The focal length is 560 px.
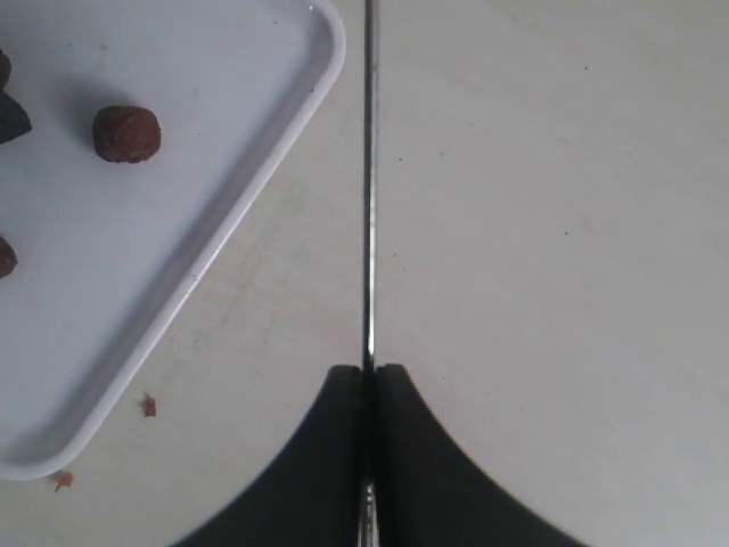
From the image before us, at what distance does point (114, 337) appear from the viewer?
0.256m

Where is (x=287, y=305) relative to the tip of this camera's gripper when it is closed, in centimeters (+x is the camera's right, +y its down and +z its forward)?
(-3.7, -0.8, 14.4)

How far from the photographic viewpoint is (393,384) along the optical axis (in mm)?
105

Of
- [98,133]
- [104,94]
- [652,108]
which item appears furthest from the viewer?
[652,108]

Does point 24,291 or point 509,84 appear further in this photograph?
point 509,84

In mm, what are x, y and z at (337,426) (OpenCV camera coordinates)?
(-4, 28, 89)

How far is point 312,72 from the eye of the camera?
0.272 m

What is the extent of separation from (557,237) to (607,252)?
0.026m

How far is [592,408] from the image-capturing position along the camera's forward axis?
26.8 centimetres

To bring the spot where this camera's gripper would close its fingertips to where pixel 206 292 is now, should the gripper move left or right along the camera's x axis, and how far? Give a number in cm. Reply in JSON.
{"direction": "left", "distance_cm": 7.4}

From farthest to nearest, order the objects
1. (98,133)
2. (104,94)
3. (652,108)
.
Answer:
1. (652,108)
2. (104,94)
3. (98,133)

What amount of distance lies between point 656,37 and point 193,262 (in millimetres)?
258

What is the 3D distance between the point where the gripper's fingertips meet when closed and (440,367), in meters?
0.152

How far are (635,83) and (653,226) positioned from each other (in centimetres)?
7.3

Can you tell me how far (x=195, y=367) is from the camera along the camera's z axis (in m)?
0.259

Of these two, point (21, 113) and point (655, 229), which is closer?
point (21, 113)

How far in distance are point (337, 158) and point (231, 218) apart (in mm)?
58

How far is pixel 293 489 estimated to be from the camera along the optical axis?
7.2cm

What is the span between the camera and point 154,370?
25.8 cm

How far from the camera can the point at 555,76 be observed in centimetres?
28.5

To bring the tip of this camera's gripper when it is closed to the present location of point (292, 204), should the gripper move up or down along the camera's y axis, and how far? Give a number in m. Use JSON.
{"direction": "up", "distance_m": 0.056}

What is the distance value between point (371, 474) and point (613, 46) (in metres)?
0.266

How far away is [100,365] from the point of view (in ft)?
0.837

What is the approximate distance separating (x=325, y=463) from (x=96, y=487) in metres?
0.218

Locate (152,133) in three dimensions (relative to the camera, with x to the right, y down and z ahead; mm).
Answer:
(-94, -52, 251)

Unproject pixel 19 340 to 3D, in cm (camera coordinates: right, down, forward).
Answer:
(-15.3, 4.0, 25.3)

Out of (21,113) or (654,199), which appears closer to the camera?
(21,113)
